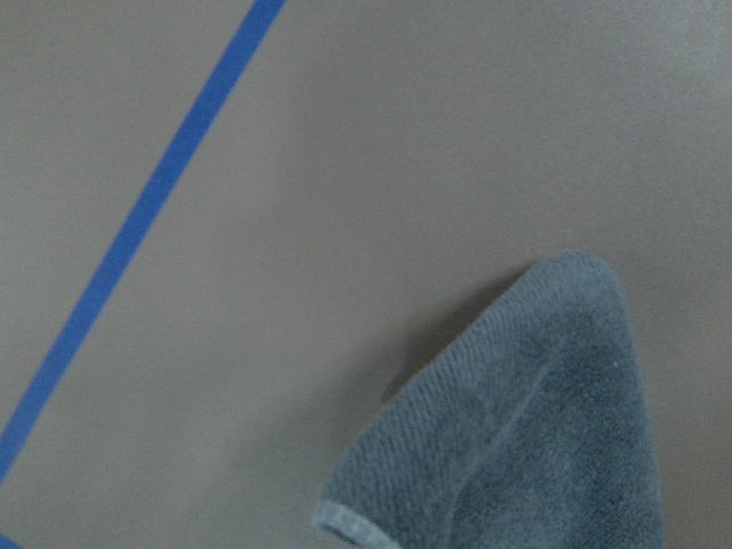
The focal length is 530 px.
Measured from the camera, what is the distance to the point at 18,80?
20.8 centimetres

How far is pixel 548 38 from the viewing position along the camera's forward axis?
0.19m

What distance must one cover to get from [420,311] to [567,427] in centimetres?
6.9

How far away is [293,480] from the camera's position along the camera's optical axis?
0.22 meters

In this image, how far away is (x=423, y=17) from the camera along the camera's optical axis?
0.19m

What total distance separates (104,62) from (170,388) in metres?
0.13

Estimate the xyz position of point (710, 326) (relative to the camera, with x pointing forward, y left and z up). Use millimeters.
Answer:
(196, -127, -20)

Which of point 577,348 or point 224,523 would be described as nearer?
point 577,348

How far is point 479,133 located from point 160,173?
123 mm

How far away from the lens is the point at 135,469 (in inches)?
8.74

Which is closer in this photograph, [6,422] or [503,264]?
[503,264]

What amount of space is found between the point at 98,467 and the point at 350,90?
0.19 m

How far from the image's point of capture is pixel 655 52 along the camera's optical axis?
187 millimetres

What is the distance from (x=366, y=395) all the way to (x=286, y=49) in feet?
0.45

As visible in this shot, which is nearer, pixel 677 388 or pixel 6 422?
pixel 677 388

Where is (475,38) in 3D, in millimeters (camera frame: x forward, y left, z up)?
(192, -39, 85)

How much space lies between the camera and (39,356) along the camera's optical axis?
22.0cm

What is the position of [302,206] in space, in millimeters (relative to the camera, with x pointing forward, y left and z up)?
(204, 25, 26)

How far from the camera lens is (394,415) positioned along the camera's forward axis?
0.510 ft

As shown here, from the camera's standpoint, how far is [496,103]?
19.3cm
